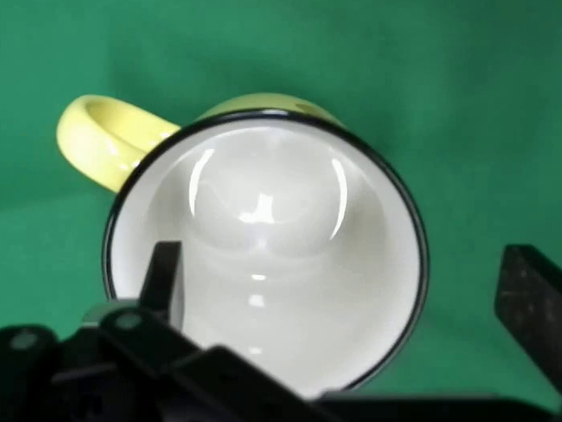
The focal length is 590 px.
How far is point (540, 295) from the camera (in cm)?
13.8
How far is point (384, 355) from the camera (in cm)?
18.1
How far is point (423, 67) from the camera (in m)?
0.236
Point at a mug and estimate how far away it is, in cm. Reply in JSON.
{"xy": [258, 184], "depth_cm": 23.8}
